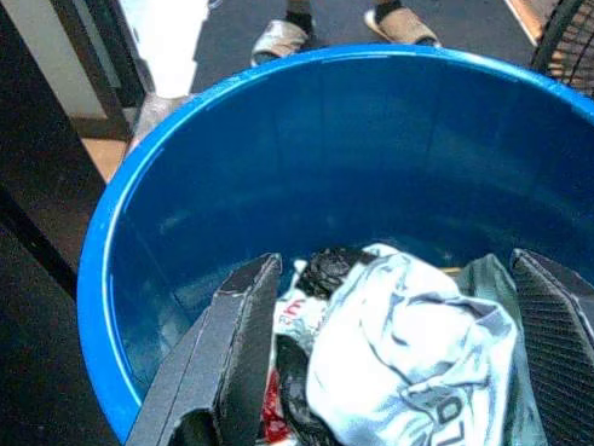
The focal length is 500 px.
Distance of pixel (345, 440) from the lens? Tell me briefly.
Roughly 31.8 centimeters.

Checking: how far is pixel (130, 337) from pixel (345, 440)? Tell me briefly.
About 15.9 centimeters.

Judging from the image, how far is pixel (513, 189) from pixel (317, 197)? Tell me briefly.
It's about 15.4 centimeters.

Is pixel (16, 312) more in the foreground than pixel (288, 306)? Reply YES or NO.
YES

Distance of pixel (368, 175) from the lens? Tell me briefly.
Maybe 40.4 centimeters.

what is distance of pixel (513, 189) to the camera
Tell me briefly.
Pixel (513, 189) sits about 36.1 centimeters away.

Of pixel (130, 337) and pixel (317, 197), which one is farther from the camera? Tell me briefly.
pixel (317, 197)

